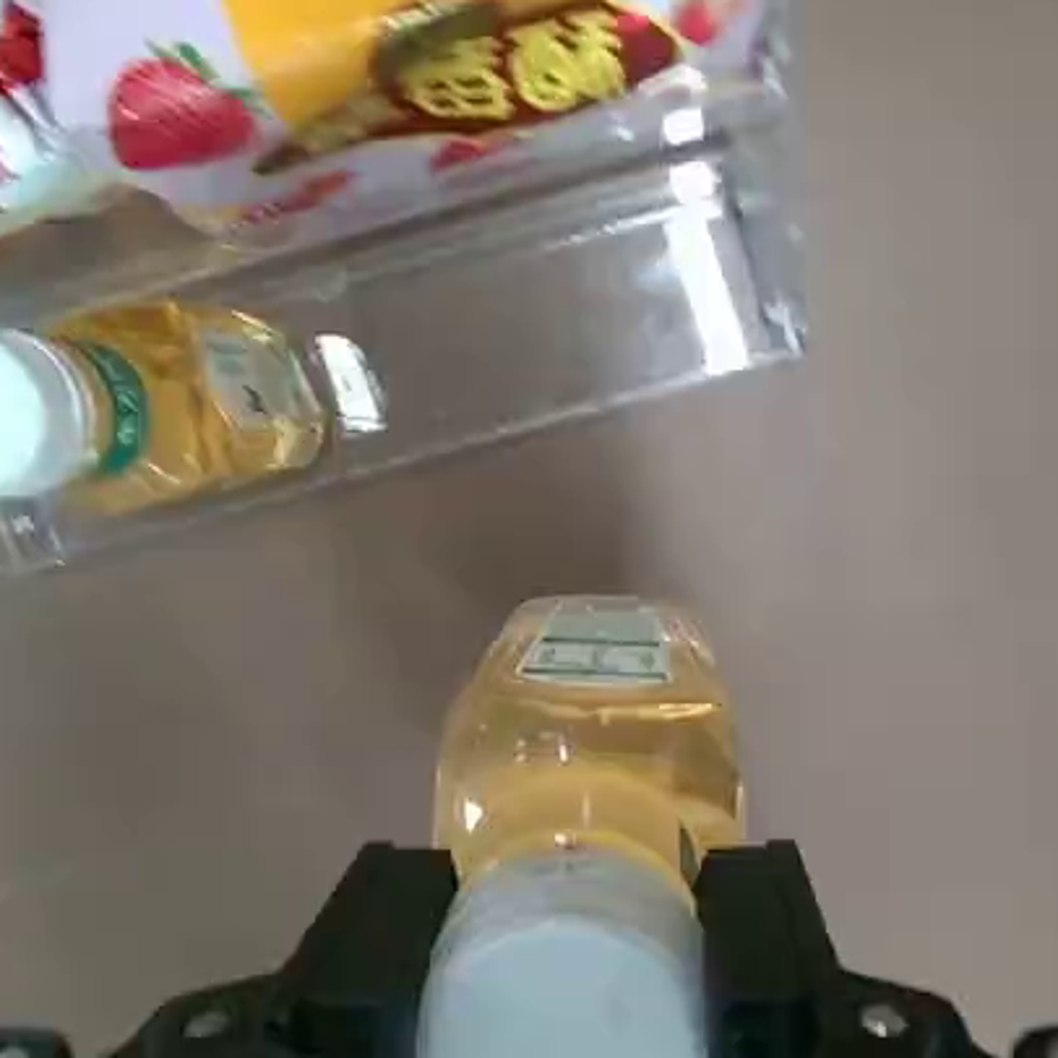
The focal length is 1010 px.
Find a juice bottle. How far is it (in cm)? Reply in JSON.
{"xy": [131, 407], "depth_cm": 27.2}
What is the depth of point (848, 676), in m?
0.417
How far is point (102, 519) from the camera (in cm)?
40.0
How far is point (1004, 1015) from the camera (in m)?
0.445
